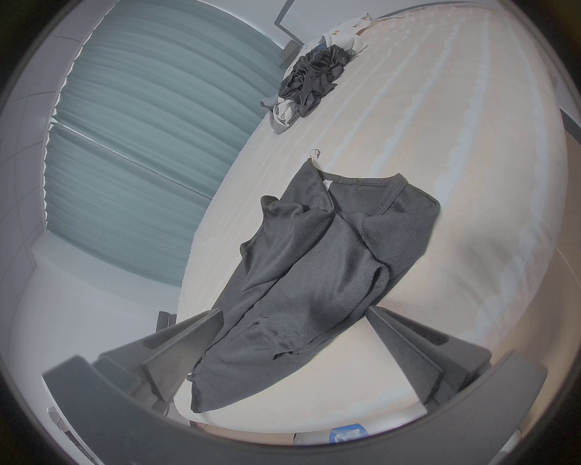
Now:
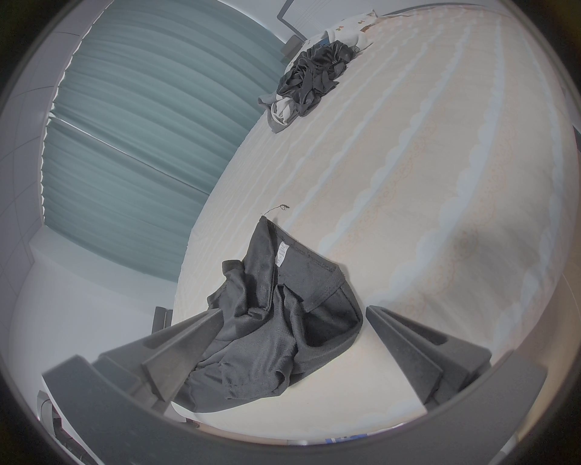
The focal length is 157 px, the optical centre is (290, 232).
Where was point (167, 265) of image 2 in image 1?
[171, 270]
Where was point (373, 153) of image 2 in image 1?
[372, 142]
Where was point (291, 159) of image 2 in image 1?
[295, 156]
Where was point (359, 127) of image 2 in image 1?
[358, 122]
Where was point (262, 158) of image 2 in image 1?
[266, 158]
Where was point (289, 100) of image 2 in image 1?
[290, 102]
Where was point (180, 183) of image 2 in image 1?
[183, 188]
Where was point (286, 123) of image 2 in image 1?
[288, 125]
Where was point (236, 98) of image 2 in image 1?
[237, 103]
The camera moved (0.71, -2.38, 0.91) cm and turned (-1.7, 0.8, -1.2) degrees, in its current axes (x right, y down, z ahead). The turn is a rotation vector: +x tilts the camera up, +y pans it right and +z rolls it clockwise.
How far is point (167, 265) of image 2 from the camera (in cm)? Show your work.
In image 1: (171, 270)
Lens distortion: too large to triangulate
Estimated depth: about 189.9 cm
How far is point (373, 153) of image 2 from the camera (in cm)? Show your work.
In image 1: (372, 142)
Lens distortion: too large to triangulate
Estimated depth: about 15.2 cm
